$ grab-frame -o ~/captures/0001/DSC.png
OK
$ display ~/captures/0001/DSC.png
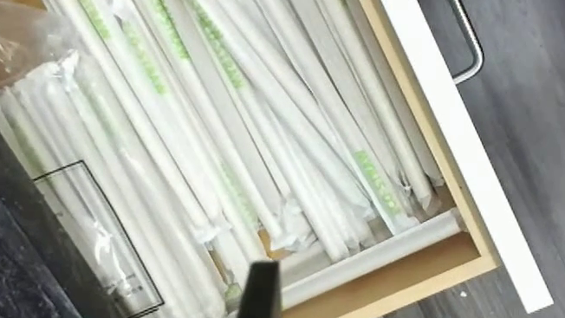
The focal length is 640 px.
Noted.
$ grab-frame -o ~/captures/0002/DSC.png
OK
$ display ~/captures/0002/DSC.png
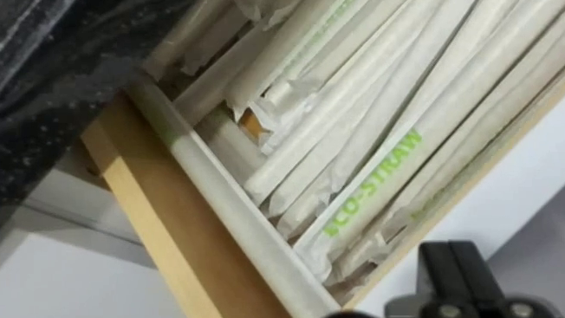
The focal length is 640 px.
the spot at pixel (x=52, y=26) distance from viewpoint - 24cm
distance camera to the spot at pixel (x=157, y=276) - 37cm
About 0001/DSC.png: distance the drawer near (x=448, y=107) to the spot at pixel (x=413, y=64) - 3cm
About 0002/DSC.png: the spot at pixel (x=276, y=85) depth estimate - 28cm
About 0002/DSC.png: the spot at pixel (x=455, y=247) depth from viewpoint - 16cm
